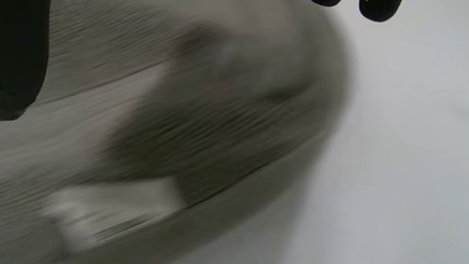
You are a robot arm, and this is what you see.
Teleop here, how wide is the white label so I can set the jaws? In metres, please. Roughly is fine. Tell me briefly.
Answer: I'd say 0.03 metres.
How long is the white label in actual size? In metres, please. Roughly is fine. Tell me briefly.
Answer: 0.06 metres.
